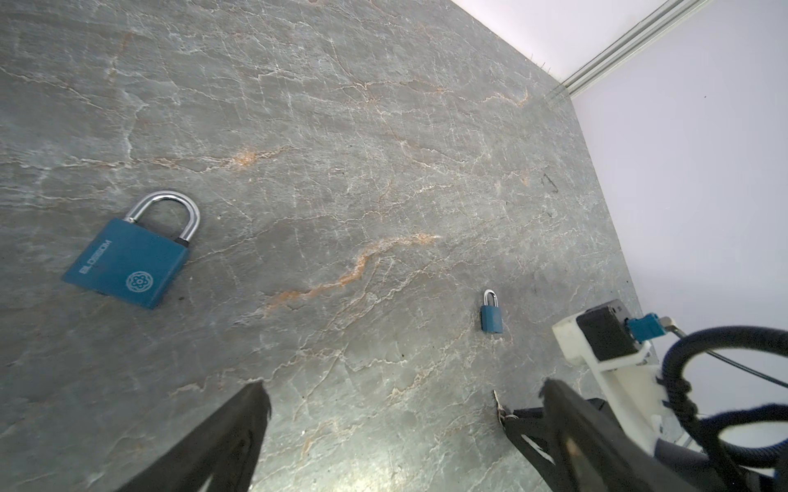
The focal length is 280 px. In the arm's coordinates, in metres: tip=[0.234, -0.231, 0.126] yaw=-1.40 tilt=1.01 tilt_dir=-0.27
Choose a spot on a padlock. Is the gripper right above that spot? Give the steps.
Padlock: at (129, 263)
Spot straight below the gripper: (299, 387)
Offset right in the image ≈ -0.098 m
Offset up in the image ≈ 0.057 m
Image right, in the arm's axes = (cos(yaw), sin(yaw)) = (cos(-1.40), sin(-1.40)) = (0.170, -0.985)
Image up, in the arm's axes = (-sin(yaw), cos(yaw)) = (0.985, 0.170)
Move = offset right × image right + offset up × image up = -0.098 × (0.170, -0.985) + 0.057 × (0.985, 0.170) = (0.039, 0.106) m
Target = tip + move = (0.234, -0.231) + (0.039, 0.106) = (0.273, -0.125) m
Distance to move = √(0.039² + 0.106²) = 0.113 m
Lined up (within 0.02 m)? 0.113 ≥ 0.02, so no
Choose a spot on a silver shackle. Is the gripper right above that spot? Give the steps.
Silver shackle: at (160, 195)
Spot straight below the gripper: (299, 387)
Offset right in the image ≈ -0.097 m
Offset up in the image ≈ 0.099 m
Image right, in the arm's axes = (cos(yaw), sin(yaw)) = (cos(-1.40), sin(-1.40)) = (0.170, -0.985)
Image up, in the arm's axes = (-sin(yaw), cos(yaw)) = (0.985, 0.170)
Move = offset right × image right + offset up × image up = -0.097 × (0.170, -0.985) + 0.099 × (0.985, 0.170) = (0.081, 0.112) m
Target = tip + move = (0.234, -0.231) + (0.081, 0.112) = (0.315, -0.119) m
Distance to move = √(0.081² + 0.112²) = 0.138 m
Lined up (within 0.02 m)? 0.138 ≥ 0.02, so no
